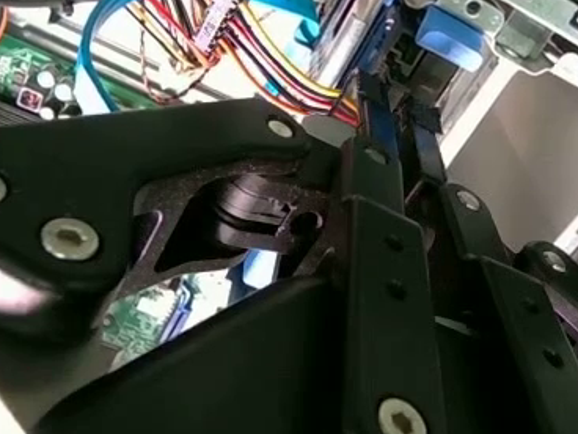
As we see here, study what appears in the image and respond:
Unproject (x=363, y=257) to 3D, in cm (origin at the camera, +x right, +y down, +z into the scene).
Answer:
(1.0, 0.5, 8.7)

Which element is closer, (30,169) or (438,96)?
(30,169)

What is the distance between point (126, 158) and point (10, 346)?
0.028 metres

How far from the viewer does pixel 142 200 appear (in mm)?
87

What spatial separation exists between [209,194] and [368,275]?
0.123 ft

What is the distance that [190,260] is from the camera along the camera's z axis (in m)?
0.113

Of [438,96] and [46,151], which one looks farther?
[438,96]

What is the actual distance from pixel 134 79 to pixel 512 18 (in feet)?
0.735

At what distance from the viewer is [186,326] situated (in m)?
0.415

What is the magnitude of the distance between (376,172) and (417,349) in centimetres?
4.8

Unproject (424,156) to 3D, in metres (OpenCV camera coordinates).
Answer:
(0.031, -0.014, 0.140)

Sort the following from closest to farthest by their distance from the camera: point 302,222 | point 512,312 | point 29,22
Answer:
point 512,312, point 302,222, point 29,22

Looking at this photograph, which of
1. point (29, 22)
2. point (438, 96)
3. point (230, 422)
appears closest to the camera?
point (230, 422)

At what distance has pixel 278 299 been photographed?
0.279 ft

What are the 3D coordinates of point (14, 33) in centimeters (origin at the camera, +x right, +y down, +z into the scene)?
(-13.7, -9.2, 31.9)

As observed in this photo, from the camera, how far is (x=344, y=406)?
6.6 centimetres

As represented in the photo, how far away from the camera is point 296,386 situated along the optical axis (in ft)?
0.242

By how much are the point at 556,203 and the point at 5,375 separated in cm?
19.2

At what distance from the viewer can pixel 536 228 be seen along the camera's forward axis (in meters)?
0.223

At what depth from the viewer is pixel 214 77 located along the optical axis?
324mm

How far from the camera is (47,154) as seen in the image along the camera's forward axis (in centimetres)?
8.1

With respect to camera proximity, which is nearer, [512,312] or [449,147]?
[512,312]
